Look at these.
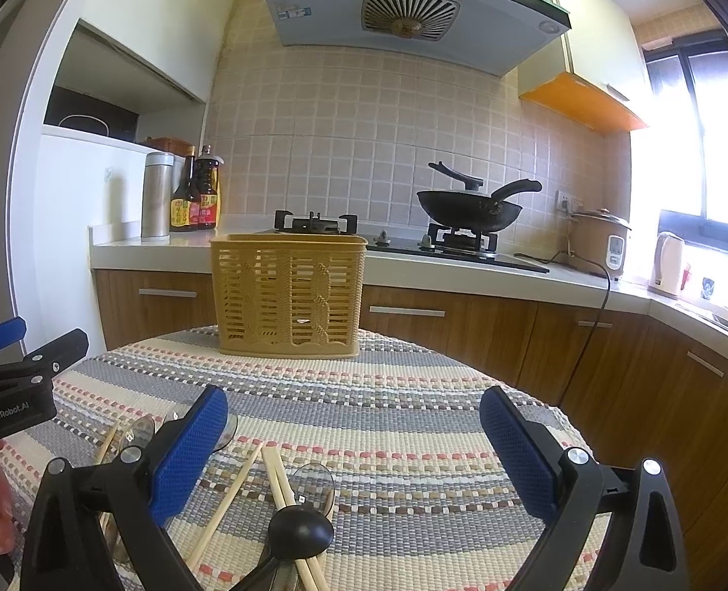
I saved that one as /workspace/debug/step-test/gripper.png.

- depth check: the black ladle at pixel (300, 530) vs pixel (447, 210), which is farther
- pixel (447, 210)
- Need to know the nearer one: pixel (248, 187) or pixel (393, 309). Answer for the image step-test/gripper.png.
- pixel (393, 309)
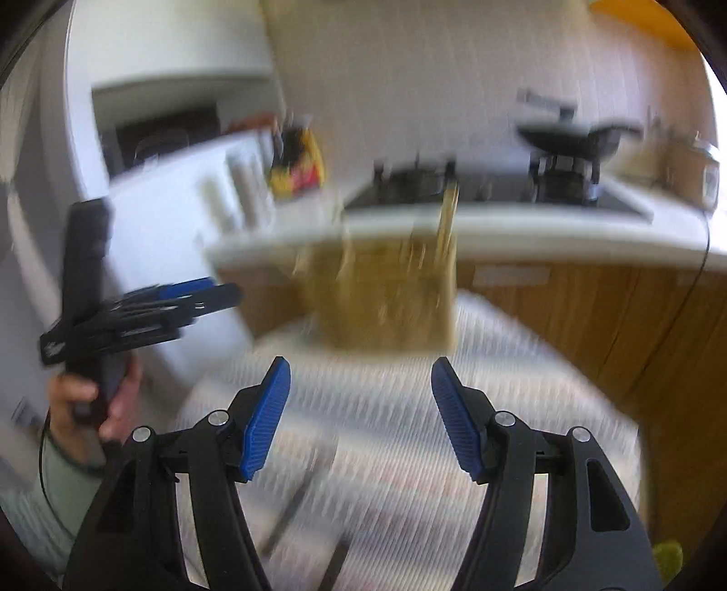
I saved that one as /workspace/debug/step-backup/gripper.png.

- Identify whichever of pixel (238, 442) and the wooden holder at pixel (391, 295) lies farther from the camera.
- the wooden holder at pixel (391, 295)
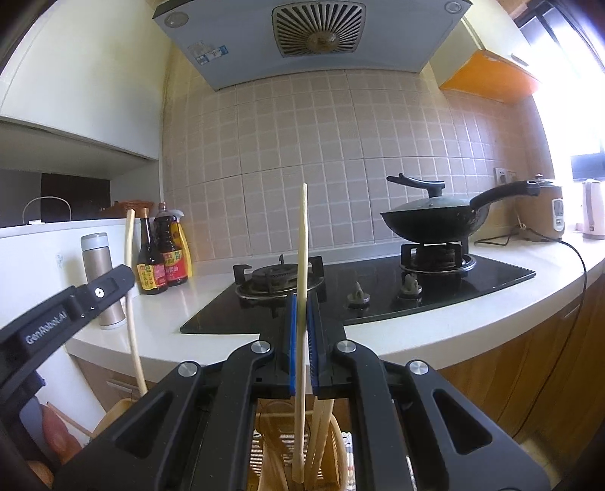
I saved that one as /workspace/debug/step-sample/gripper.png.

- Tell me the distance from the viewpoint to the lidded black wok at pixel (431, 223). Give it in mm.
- approx. 448 mm
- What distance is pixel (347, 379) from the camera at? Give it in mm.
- approx. 68 mm
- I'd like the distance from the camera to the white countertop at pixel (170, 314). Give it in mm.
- approx. 441 mm
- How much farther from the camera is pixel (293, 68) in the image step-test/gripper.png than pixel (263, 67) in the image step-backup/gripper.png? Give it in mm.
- 190 mm
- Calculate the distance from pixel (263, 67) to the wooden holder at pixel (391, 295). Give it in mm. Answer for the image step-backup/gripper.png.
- approx. 1036 mm
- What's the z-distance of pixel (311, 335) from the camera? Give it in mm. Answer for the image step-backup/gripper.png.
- approx. 445 mm
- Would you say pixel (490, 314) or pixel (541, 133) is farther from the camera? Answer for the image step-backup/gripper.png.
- pixel (541, 133)
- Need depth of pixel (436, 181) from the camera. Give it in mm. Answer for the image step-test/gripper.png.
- approx. 1082 mm
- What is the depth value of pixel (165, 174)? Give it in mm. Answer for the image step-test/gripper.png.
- approx. 545 mm
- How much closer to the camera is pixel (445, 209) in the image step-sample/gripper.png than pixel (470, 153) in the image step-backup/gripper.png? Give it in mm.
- 424 mm
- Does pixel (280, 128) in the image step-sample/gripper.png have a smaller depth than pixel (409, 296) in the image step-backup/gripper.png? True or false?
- false
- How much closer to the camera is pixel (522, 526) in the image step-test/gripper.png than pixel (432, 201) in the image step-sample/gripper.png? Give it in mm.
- 336 mm
